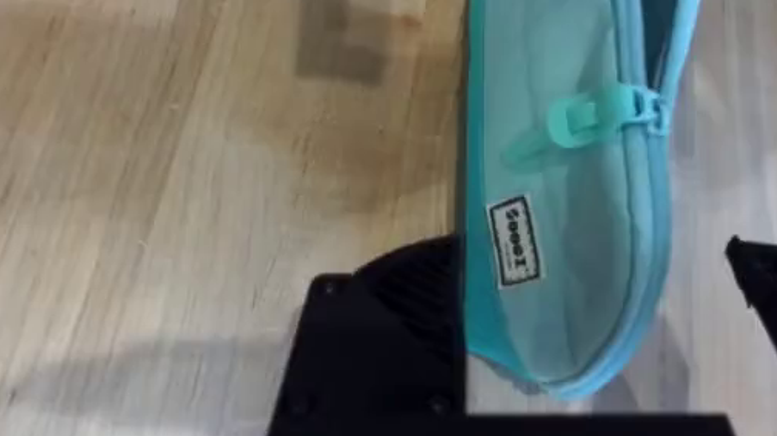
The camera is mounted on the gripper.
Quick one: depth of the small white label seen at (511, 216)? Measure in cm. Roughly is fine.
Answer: 21 centimeters
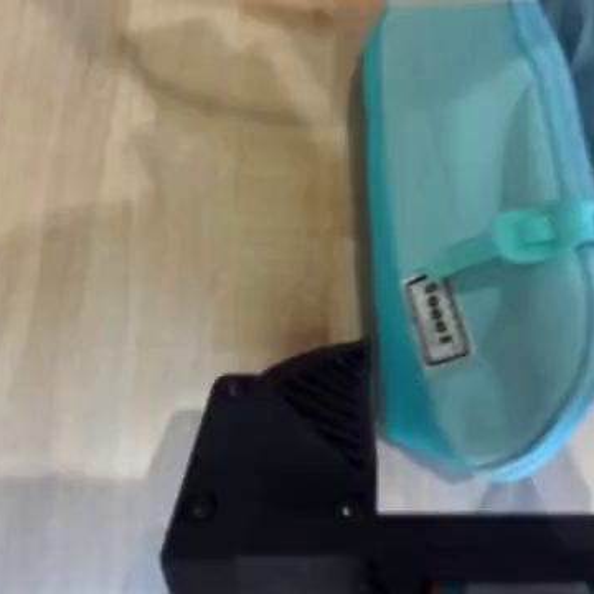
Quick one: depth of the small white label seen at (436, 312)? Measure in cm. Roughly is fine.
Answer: 21 centimeters
